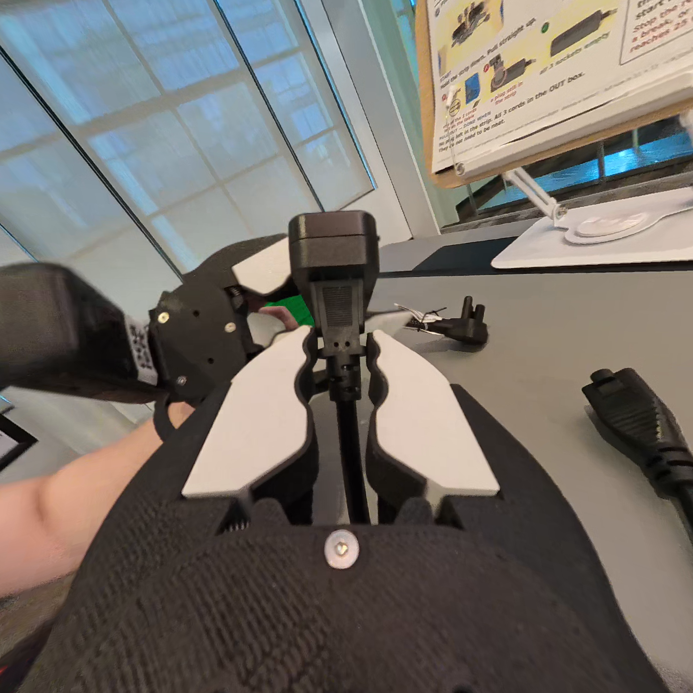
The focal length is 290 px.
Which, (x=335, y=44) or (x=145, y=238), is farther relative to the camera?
(x=335, y=44)

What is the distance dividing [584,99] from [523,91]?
61 mm

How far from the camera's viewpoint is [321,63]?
2849 millimetres

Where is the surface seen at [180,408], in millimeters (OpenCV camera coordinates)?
(-110, 41, 193)

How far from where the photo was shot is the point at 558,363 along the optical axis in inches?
9.15

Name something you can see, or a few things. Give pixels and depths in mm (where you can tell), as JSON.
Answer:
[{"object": "loose black plug", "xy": [453, 326], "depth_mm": 293}, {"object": "window", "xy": [149, 132]}, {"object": "strip", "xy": [331, 239], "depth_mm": 116}, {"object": "grey table", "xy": [524, 393], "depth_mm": 224}, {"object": "black cord connector", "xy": [637, 420]}, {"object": "cardboard board", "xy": [543, 94], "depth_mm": 264}]

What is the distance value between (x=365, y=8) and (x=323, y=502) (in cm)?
395.2

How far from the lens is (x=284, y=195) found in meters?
2.87

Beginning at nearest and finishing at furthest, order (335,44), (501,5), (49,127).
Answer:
(501,5) < (49,127) < (335,44)

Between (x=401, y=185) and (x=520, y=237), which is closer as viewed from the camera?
(x=520, y=237)

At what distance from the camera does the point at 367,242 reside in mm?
117

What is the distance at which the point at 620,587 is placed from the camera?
0.411ft

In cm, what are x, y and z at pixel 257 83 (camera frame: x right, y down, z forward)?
(-80.1, -236.0, 260.6)

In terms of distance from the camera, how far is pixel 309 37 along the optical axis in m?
2.75

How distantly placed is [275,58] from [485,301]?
353.3 cm

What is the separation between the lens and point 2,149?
6.342 feet

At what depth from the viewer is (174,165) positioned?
2.41 meters

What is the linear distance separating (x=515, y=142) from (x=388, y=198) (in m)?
3.43
